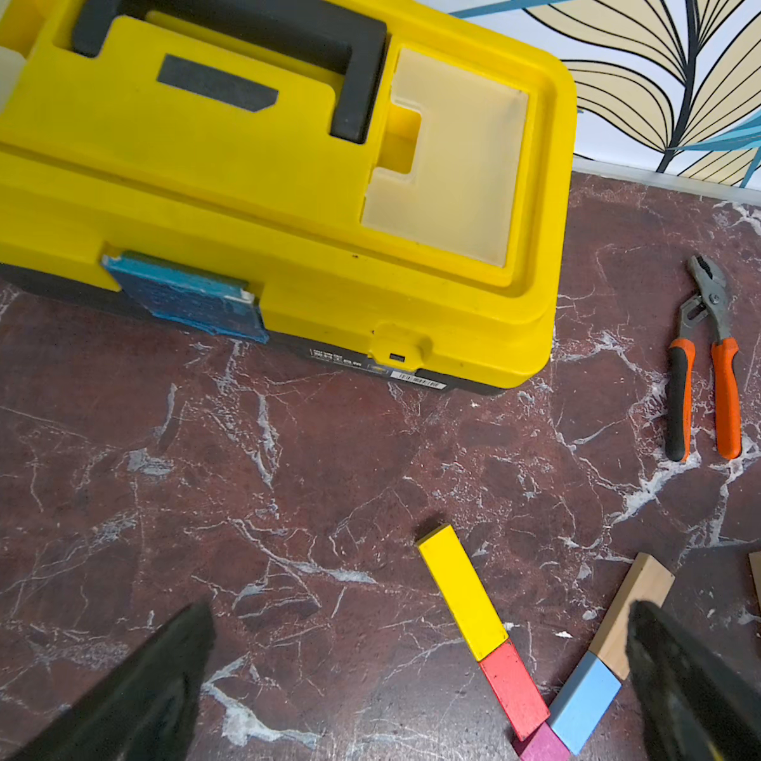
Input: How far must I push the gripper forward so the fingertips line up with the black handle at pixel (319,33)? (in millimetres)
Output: Looks like 187 mm.
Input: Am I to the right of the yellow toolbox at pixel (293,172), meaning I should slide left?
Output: yes
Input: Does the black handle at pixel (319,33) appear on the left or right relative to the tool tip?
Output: From what I can see, left.
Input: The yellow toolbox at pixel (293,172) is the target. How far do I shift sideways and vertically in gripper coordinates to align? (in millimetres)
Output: Shift 54 mm to the left and 79 mm up.
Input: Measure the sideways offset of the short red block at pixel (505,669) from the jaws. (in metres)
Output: 0.066 m to the right or so.
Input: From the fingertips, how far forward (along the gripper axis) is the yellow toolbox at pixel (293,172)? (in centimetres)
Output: Roughly 14.2 cm.
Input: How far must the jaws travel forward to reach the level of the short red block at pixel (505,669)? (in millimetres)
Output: That'd be 131 mm.
